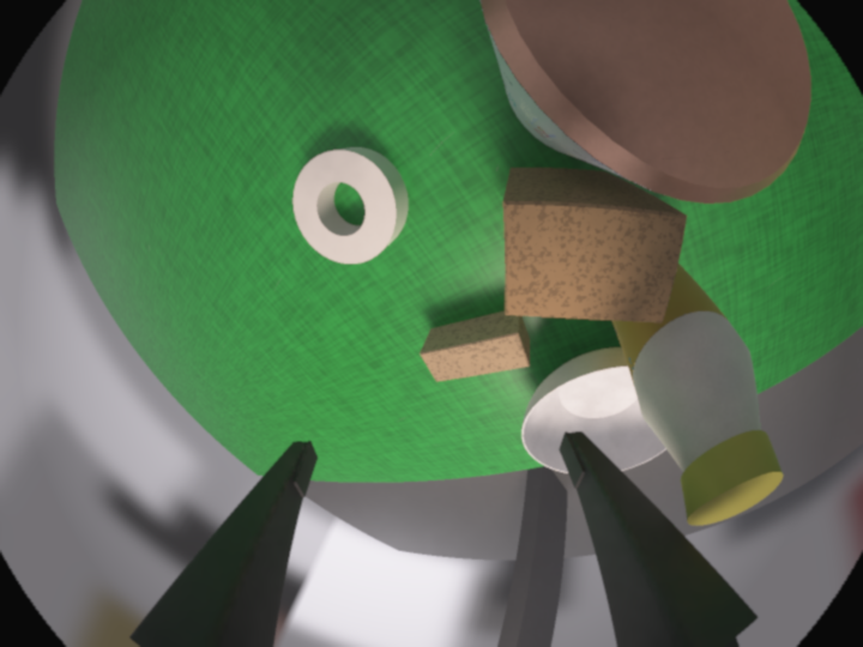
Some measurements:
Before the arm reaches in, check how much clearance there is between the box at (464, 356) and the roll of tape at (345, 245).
approx. 6 cm
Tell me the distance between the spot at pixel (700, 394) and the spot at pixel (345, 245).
approx. 18 cm
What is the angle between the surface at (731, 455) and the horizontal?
approx. 90 degrees
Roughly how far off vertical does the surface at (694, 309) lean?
approx. 1 degree
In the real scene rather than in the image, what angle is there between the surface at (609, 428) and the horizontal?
approx. 37 degrees
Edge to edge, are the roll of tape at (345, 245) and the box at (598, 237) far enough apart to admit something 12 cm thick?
no
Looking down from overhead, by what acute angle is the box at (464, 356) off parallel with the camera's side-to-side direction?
approx. 26 degrees
